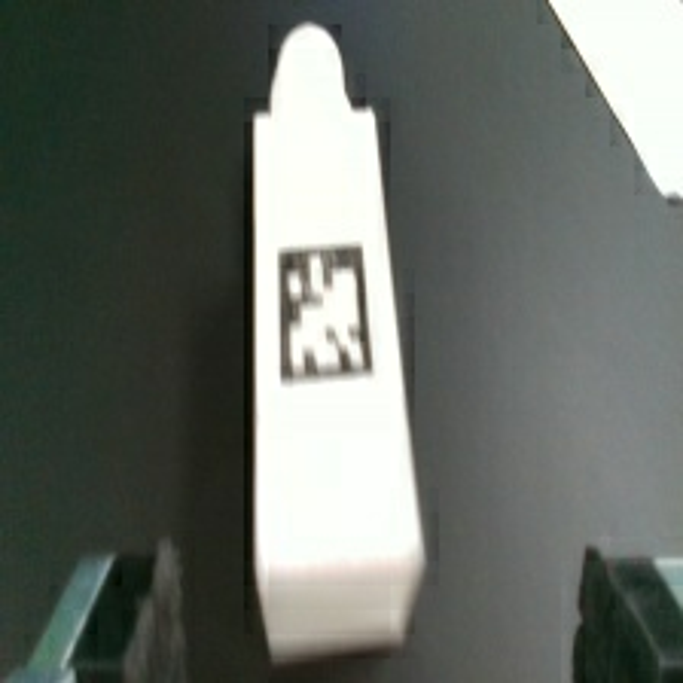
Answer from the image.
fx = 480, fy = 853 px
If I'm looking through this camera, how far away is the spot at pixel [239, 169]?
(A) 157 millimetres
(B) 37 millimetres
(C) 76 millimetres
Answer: (A) 157 millimetres
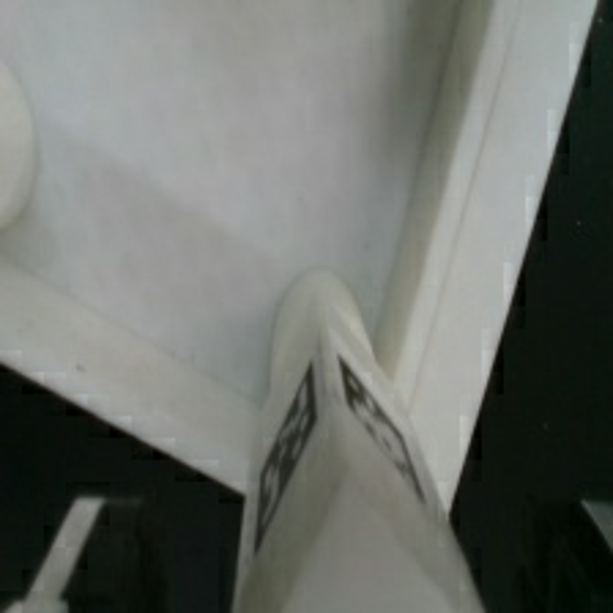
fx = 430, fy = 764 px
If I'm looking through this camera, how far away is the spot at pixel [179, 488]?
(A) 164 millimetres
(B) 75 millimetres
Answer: (A) 164 millimetres
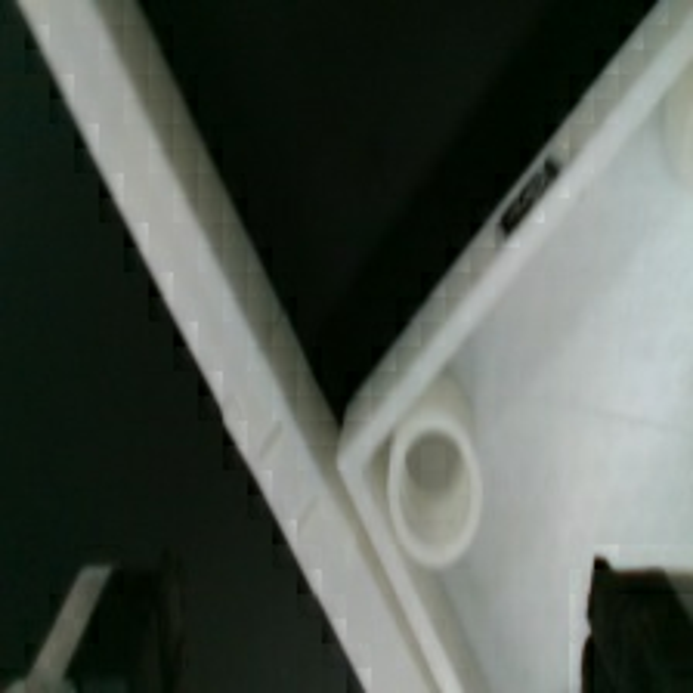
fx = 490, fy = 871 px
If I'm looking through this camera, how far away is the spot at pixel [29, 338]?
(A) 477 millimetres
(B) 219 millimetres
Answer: (B) 219 millimetres
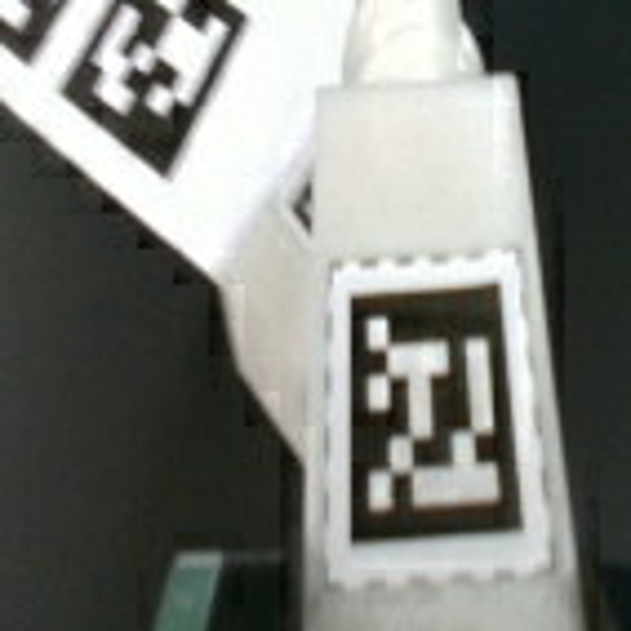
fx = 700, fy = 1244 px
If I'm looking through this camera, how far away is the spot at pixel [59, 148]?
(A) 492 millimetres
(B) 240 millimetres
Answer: (B) 240 millimetres
